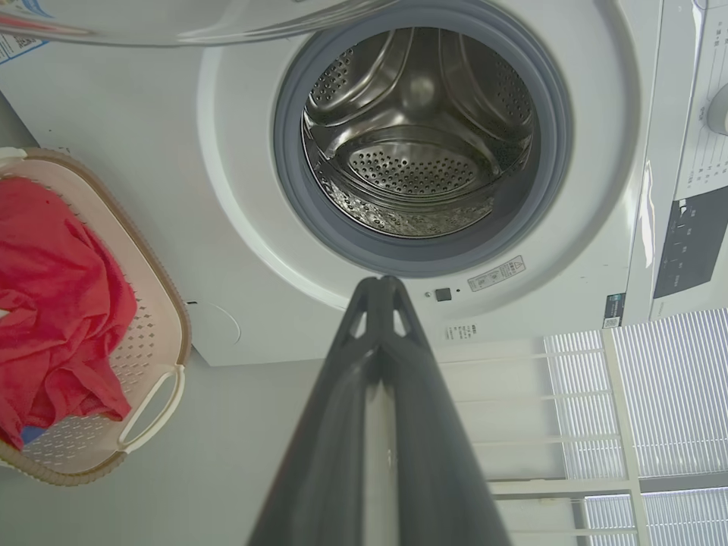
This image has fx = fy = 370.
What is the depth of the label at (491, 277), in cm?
52.1
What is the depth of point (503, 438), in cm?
196.0
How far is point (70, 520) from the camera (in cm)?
44.1
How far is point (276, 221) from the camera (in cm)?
50.2
